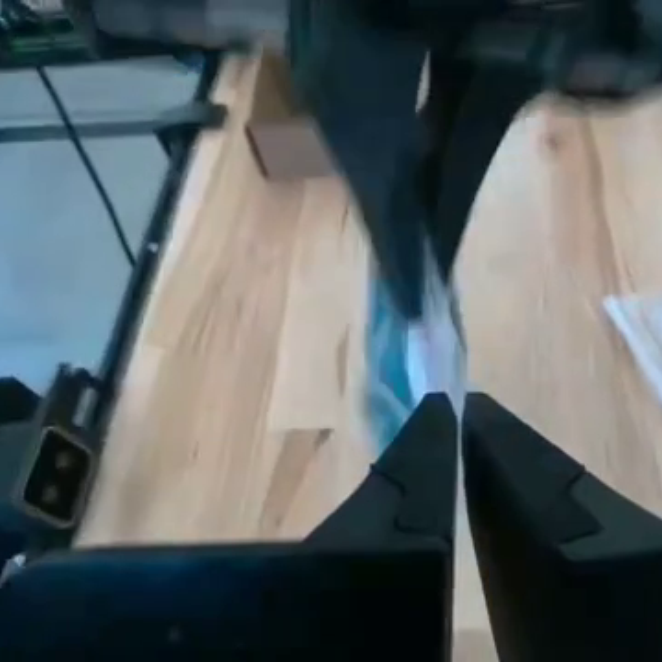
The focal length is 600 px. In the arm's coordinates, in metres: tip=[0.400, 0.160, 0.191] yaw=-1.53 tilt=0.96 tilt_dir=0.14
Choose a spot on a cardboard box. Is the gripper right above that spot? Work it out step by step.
Cardboard box: at (291, 155)
Where the gripper would land: (488, 615)
Error right in the image ≈ -0.123 m
Error up in the image ≈ 0.306 m
Image right, in the arm's axes = (cos(yaw), sin(yaw)) = (cos(-1.53), sin(-1.53)) = (0.041, -0.999)
Image up, in the arm's axes = (-sin(yaw), cos(yaw)) = (0.999, 0.041)
Move = error right · image right + error up · image up = -0.123 · (0.041, -0.999) + 0.306 · (0.999, 0.041) = (0.301, 0.135) m
Goal = tip + move = (0.400, 0.160) + (0.301, 0.135) = (0.701, 0.295) m
Distance to move = √(0.301² + 0.135²) = 0.330 m
Lined up (within 0.02 m)? 0.330 ≥ 0.02, so no
